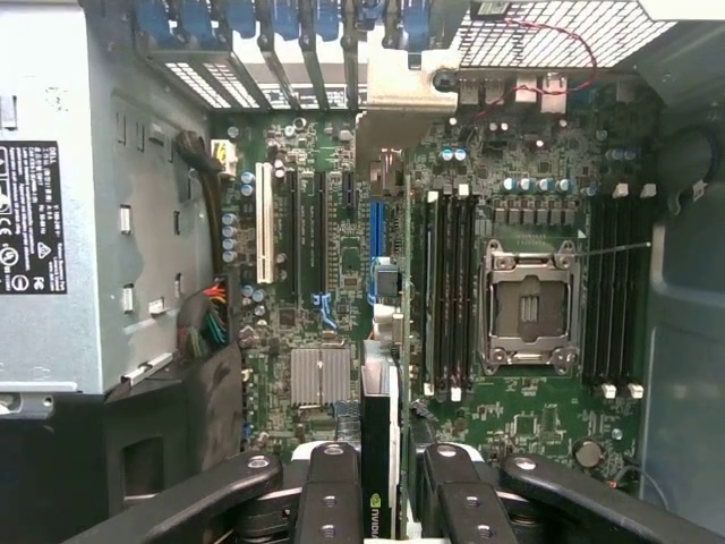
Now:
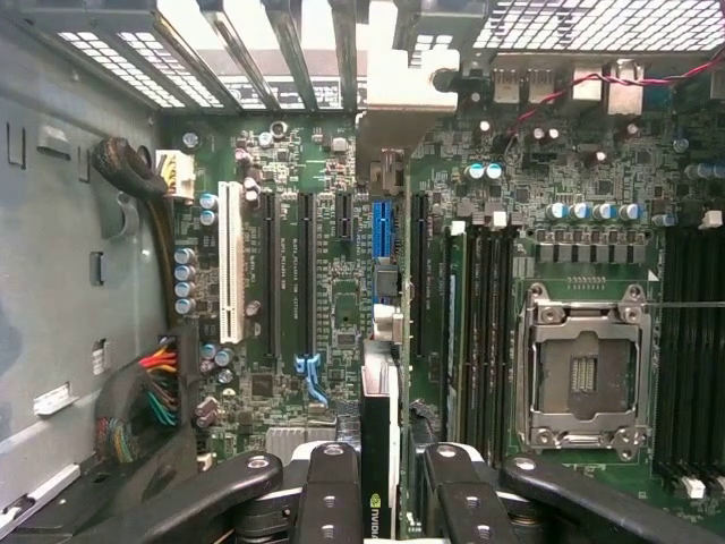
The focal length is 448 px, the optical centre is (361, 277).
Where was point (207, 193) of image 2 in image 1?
[247, 171]
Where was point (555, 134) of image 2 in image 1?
[505, 127]
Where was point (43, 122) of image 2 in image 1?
[152, 121]
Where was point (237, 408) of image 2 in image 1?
[268, 335]
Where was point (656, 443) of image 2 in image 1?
[584, 361]
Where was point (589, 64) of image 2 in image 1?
[528, 75]
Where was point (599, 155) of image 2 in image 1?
[538, 143]
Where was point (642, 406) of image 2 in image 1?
[574, 332]
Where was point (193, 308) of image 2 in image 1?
[235, 258]
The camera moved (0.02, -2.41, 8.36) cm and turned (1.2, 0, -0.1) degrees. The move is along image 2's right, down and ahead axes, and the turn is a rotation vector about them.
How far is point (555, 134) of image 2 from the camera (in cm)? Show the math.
Match in image 1: (505, 127)
Lens distortion: small
Corrected for the turn = (505, 127) rotated by (-1.2, 0, 0.1) degrees = (504, 138)
Parallax in x = 504 - 555 = -51 px
Pixels from centre = 504 - 361 = 143 px
Depth = (focal length * move right - pixels from centre * move ahead) / parallax = (448 * 0.02 - 143 * 8.36) / (-51) = (8.96 - 1195.48) / (-51) = -1186.52 / (-51) = 23.3 cm
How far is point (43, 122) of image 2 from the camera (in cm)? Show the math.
Match in image 1: (152, 121)
Lens distortion: small
Corrected for the turn = (152, 121) rotated by (-1.2, 0, 0.1) degrees = (154, 131)
Parallax in x = 154 - 43 = 111 px
Pixels from centre = 154 - 361 = -207 px
Depth = (focal length * move right - pixels from centre * move ahead) / parallax = (448 * 0.02 - (-207) * 8.36) / 111 = (8.96 - (-1730.52)) / 111 = 1739.48 / 111 = 15.7 cm
